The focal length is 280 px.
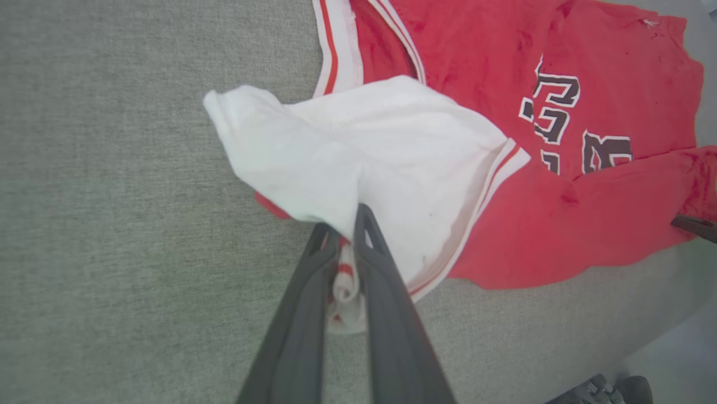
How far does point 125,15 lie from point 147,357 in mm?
162

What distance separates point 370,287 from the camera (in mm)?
71

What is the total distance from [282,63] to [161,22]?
63mm

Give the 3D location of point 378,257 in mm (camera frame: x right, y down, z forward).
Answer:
(6, 19, 78)

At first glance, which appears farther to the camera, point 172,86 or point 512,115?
point 512,115

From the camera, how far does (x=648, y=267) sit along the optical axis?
0.742 ft

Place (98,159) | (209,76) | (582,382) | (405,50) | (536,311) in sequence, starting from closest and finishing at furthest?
1. (98,159)
2. (209,76)
3. (405,50)
4. (536,311)
5. (582,382)

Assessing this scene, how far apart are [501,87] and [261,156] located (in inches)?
6.10

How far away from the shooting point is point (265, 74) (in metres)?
0.15

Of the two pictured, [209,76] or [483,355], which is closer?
[209,76]

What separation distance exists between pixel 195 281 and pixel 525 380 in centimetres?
21.1

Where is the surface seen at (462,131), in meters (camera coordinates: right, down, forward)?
(0.056, -0.032, 0.145)

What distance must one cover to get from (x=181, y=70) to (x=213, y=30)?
0.03m

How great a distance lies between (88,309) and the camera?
10.8 cm

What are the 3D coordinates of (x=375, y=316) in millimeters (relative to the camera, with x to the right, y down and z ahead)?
(4, 29, 65)

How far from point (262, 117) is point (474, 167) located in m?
0.11

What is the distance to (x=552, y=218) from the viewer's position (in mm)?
177

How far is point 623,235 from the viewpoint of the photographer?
0.21 meters

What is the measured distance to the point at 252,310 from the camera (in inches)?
5.02

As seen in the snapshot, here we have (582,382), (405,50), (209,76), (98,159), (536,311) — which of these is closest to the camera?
(98,159)

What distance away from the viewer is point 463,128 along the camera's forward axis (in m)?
0.15

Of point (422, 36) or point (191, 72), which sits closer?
point (191, 72)

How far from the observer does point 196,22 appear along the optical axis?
0.14m
